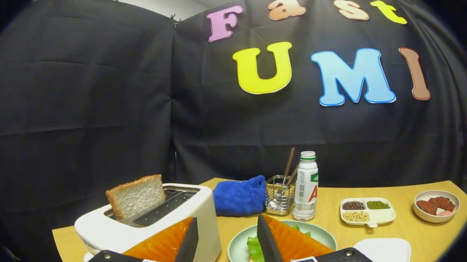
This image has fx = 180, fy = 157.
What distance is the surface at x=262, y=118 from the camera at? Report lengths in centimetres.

Approximately 85.4 cm

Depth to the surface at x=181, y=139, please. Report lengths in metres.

Approximately 1.103 m

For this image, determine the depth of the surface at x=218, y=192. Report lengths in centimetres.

Approximately 52.0 cm

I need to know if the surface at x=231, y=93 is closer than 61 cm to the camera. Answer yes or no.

No

